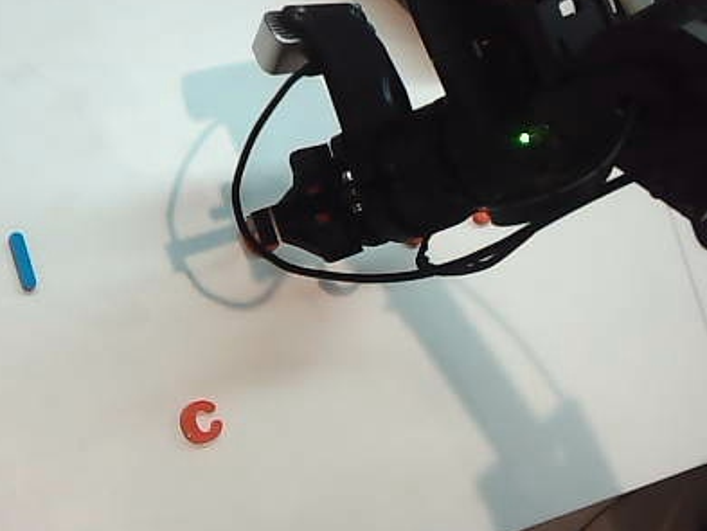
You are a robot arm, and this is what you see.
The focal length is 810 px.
Q1. I want the depth gap: how far behind the spot at 81,522 is the spot at 214,47?
A1. The spot at 214,47 is farther by 11.3 centimeters.

Q2. Let me know the depth of the blue bar at 22,258.
A2. I'd estimate 42.9 centimeters.

Q3. Where along the depth axis is the spot at 513,348, counting from the camera?
A3. It's 57.2 centimeters away.

Q4. How far is the spot at 139,180 from where the picture was taken?
A4. Approximately 47.7 centimeters.

Q5. Looking at this photo, what's the depth of the spot at 430,116?
A5. It's roughly 36.4 centimeters from the lens.

Q6. Estimate depth: the spot at 706,522.
A6. I'd say 172.5 centimeters.

Q7. For this image, determine the depth of the spot at 227,468.
A7. Estimated at 45.5 centimeters.

